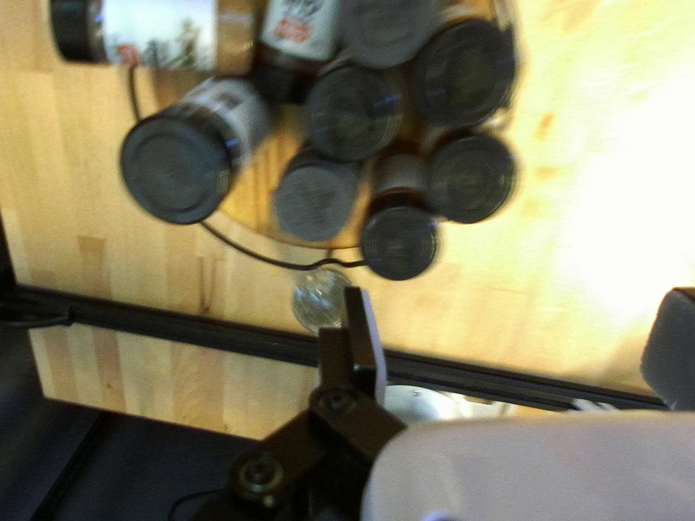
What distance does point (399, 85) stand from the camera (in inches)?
9.28

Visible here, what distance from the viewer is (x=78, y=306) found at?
1.516ft

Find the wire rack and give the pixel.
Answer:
[277,264]

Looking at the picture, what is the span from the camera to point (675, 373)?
0.147m

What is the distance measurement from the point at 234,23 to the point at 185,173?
10.2cm

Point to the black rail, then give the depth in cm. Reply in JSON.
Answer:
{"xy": [177, 329], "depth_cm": 46.1}

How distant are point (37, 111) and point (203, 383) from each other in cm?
29.6

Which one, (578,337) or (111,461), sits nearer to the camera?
(578,337)

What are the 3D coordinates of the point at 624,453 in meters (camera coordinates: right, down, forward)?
(0.040, 0.028, 0.078)

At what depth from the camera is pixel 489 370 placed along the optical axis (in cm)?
46.5

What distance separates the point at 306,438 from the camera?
10.2 centimetres

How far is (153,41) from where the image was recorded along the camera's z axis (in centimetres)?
27.3

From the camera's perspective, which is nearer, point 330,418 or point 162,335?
point 330,418

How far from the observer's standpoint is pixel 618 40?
33.2cm

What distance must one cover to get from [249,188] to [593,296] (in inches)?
11.15

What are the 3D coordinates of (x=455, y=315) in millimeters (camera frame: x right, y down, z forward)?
(92, 47, 443)

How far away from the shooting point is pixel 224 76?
30.0 centimetres

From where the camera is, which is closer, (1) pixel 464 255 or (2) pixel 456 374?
(1) pixel 464 255

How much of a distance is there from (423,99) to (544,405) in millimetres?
333
